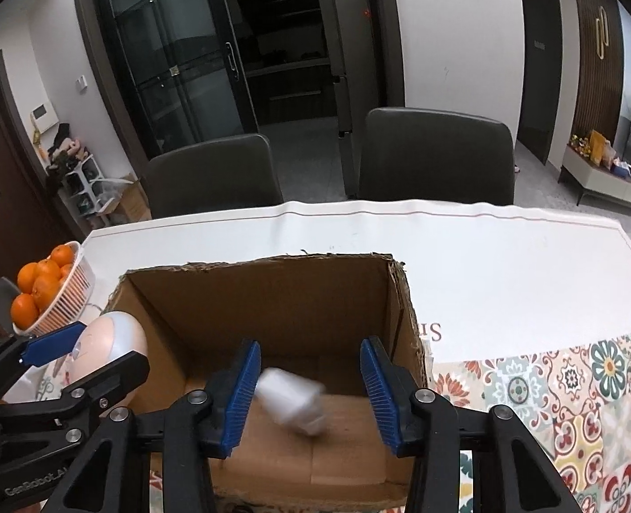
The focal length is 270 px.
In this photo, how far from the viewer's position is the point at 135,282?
21.1 centimetres

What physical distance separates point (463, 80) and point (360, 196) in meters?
0.851

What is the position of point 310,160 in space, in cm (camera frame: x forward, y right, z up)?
(220.9, -4.0, 80.2)

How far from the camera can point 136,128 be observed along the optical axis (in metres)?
1.286

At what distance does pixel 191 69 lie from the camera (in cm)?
105.9

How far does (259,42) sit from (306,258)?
10.970ft

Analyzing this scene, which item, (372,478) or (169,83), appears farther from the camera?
(169,83)

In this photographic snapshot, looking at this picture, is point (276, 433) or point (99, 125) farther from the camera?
point (99, 125)

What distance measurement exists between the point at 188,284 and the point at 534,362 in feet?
1.231

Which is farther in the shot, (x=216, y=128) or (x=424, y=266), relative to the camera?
(x=216, y=128)

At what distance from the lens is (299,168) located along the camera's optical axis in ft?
6.989

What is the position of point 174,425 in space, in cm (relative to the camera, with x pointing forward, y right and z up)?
(5.7, -3.9, -4.6)

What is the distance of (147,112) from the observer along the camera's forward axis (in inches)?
48.28

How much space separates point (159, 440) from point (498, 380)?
309 millimetres

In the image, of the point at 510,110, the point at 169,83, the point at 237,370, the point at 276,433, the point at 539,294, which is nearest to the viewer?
the point at 237,370

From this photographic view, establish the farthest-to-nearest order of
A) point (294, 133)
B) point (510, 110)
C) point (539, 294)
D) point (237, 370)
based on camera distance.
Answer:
point (294, 133) > point (510, 110) > point (539, 294) > point (237, 370)

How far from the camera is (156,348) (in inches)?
9.14

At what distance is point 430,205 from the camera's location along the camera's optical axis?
17.44 inches

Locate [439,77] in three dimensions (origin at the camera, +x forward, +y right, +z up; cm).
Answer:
(90.3, 53.1, 77.2)

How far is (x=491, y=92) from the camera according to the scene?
887mm

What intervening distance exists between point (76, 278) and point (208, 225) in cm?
30.1

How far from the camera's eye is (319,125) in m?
2.837

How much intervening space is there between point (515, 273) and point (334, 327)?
0.289 metres
